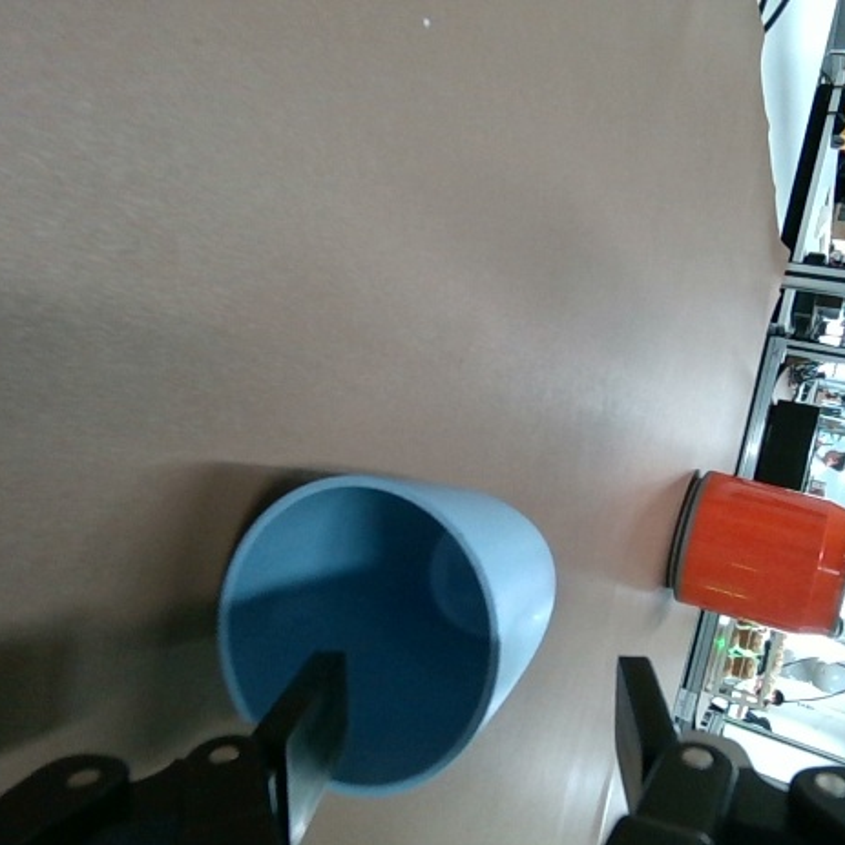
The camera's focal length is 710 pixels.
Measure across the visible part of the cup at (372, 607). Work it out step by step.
Real size ≈ 7.9 cm
Opposite edges: (261, 516), (497, 709)
Size in the image = √((497 − 261)² + (709 − 516)²) = 305 px
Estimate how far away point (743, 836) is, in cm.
10.3
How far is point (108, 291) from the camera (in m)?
0.138
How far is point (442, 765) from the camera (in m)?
0.179
